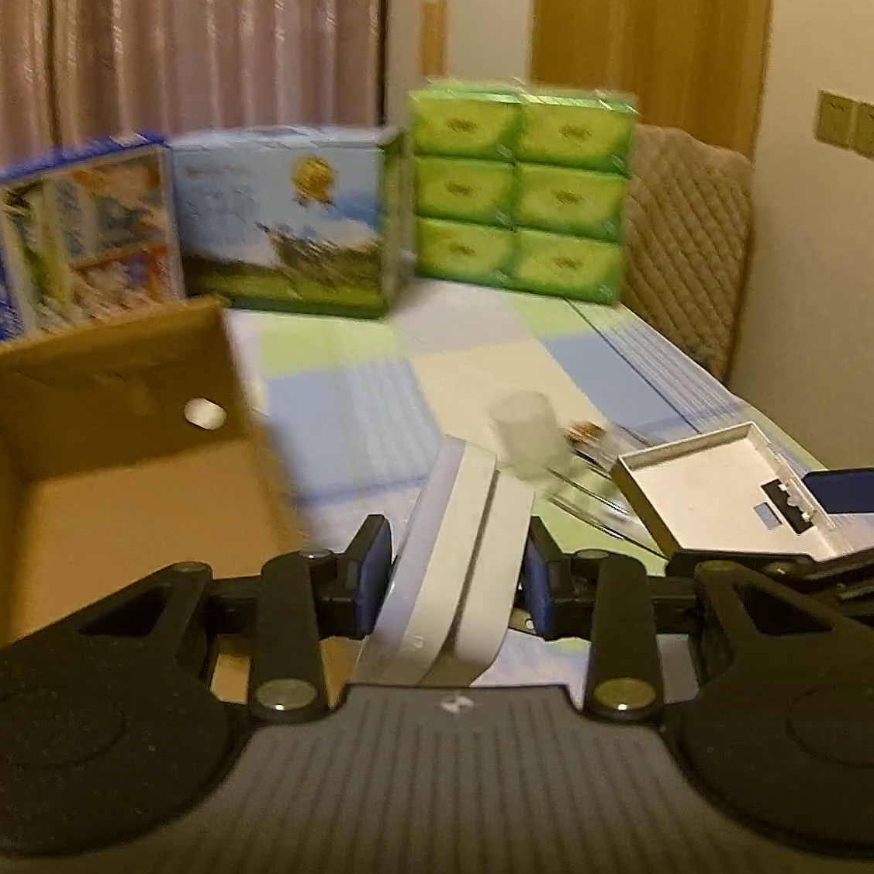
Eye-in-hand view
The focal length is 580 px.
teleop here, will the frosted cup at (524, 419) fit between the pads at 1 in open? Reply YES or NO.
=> NO
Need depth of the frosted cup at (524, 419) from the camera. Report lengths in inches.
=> 19.2
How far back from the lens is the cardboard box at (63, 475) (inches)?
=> 15.6
